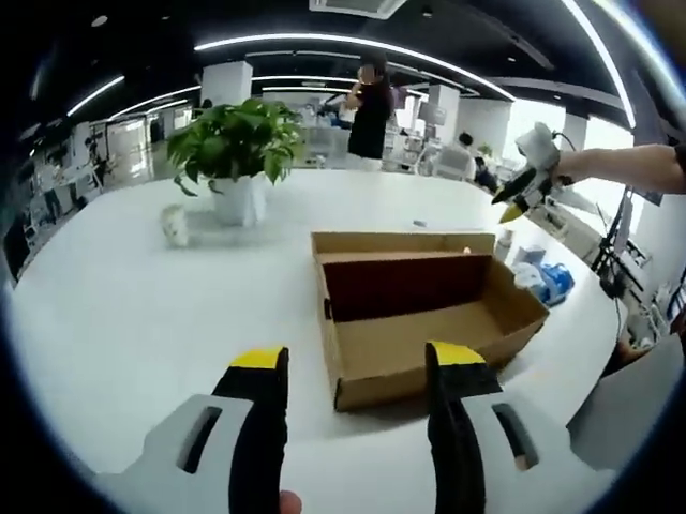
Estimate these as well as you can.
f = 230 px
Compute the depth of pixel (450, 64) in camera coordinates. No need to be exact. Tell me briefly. The camera is separated from pixel (450, 64) by 3.28m.
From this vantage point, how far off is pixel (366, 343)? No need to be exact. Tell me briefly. Along the camera's viewing axis, pixel (366, 343) is 0.28m out.
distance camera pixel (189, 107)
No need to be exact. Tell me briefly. Pixel (189, 107) appears at a camera distance of 3.71m.
